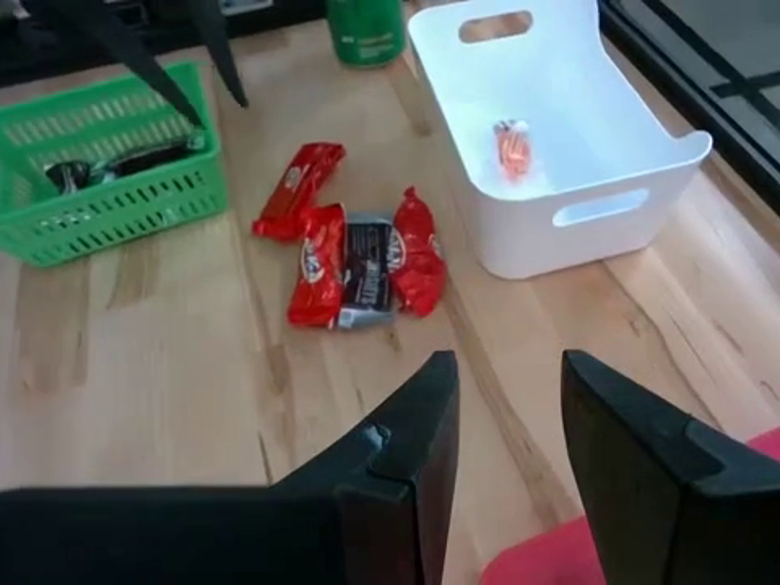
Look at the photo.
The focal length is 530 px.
Dragging the green basket seen at (90,122) to the right in the image: away from the centre or toward the centre?
[A] away from the centre [B] toward the centre
B

To tow the white basket seen at (580,213) toward the nearer side edge of the picture, do you pull it right?
[A] yes [B] no
A

If the image is split into two equal columns numbered 0 and 1 from the left, which holds the green basket seen at (90,122), column 0 or column 1?
[A] column 1 [B] column 0
B

